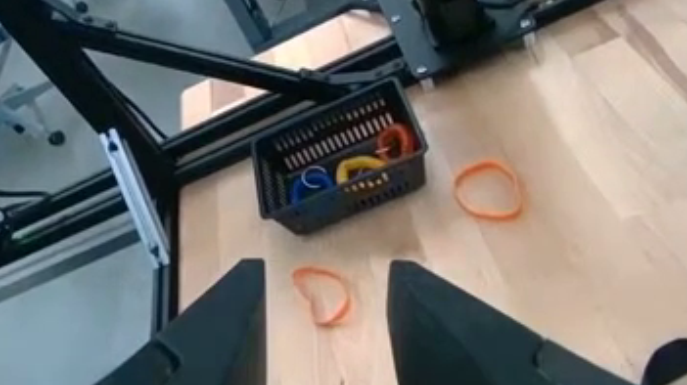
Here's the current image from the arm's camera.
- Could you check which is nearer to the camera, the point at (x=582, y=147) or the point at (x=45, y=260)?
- The point at (x=582, y=147)
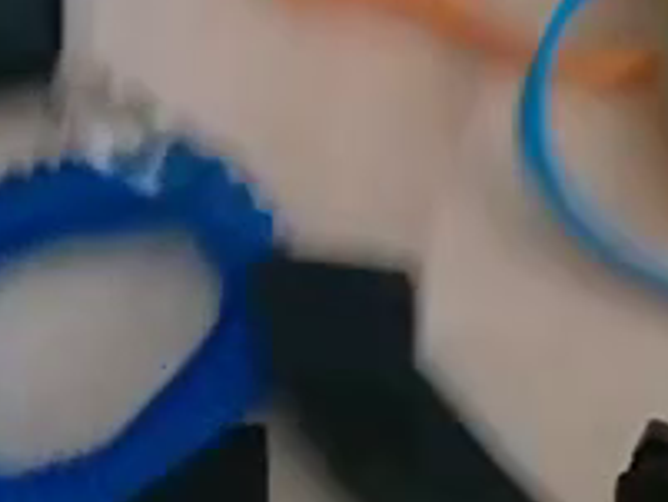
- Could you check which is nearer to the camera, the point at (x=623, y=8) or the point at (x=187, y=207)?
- The point at (x=187, y=207)
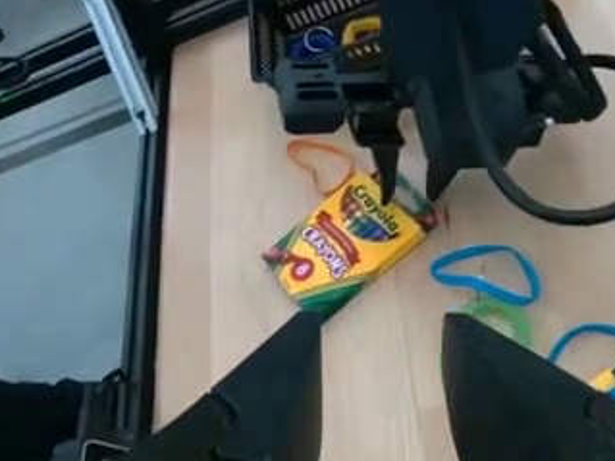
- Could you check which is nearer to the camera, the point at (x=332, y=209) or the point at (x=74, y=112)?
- The point at (x=332, y=209)
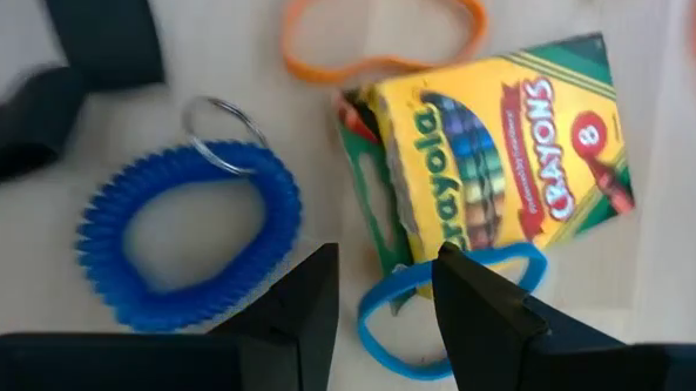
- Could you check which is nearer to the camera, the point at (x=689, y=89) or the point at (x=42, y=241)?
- The point at (x=42, y=241)
